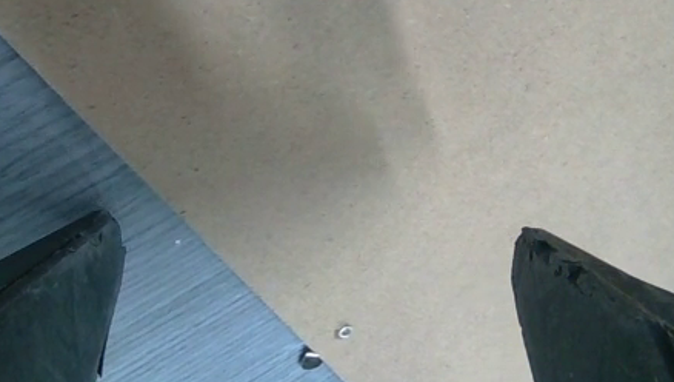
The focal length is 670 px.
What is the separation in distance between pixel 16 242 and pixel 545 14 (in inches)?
5.46

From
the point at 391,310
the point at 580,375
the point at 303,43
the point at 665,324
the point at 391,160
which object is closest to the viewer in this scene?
the point at 665,324

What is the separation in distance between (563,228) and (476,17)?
91 millimetres

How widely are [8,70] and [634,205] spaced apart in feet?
0.664

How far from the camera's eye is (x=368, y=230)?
0.184 m

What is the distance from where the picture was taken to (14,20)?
118 millimetres

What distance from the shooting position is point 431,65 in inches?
6.46

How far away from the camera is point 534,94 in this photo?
0.185 m

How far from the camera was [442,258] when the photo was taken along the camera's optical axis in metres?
0.204

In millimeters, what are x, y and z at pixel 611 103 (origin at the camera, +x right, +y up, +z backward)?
(83, 27, -201)

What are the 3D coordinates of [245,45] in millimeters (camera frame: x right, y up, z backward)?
(-19, 31, -140)

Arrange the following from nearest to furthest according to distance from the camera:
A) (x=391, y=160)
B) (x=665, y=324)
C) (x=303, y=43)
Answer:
(x=665, y=324)
(x=303, y=43)
(x=391, y=160)

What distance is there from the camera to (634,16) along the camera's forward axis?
18.6 centimetres

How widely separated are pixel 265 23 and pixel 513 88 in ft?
0.248

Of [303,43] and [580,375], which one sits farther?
[303,43]

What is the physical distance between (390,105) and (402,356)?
93 millimetres

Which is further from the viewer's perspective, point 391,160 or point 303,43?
point 391,160

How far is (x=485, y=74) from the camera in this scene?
17.3cm

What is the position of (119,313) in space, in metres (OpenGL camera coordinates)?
(-0.053, -0.029, -0.162)

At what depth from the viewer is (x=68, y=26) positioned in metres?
0.122

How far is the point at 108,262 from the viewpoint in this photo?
14.2 centimetres

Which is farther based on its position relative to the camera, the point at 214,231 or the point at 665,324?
the point at 214,231

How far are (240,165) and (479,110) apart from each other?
67 mm
